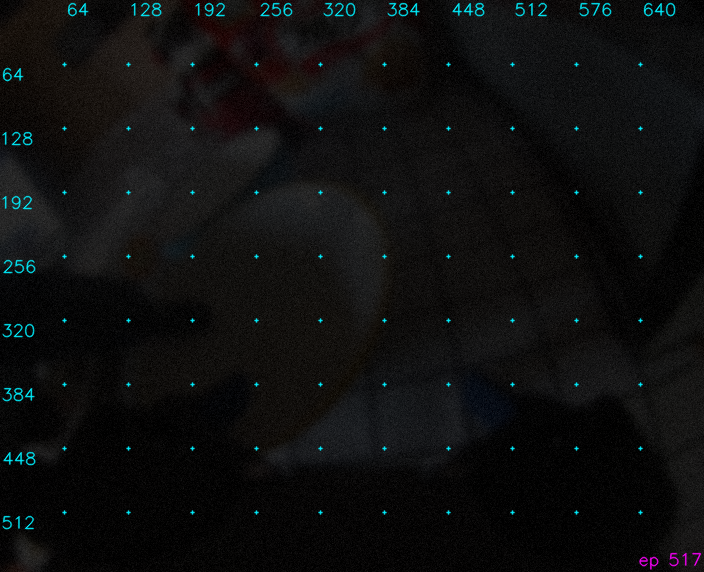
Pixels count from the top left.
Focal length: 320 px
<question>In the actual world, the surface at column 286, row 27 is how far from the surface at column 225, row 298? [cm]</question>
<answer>It comes to 26.0 centimetres.</answer>
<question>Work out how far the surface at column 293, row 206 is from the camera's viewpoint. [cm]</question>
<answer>I'd say 16.4 centimetres.</answer>
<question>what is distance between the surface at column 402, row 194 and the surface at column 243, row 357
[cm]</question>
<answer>I get 16.9 centimetres.</answer>
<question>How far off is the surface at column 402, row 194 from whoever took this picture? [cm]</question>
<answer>24.9 centimetres or so.</answer>
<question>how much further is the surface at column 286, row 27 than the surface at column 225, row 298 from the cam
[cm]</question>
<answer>Looks like 5.1 centimetres.</answer>
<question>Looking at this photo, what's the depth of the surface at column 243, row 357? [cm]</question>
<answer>Approximately 17.3 centimetres.</answer>
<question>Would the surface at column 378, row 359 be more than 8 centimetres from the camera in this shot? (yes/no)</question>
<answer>yes</answer>
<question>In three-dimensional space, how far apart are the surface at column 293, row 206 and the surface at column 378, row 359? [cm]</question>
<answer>Straight line: 9.5 centimetres.</answer>
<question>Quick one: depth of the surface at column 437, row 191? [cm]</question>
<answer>Close to 23.6 centimetres.</answer>
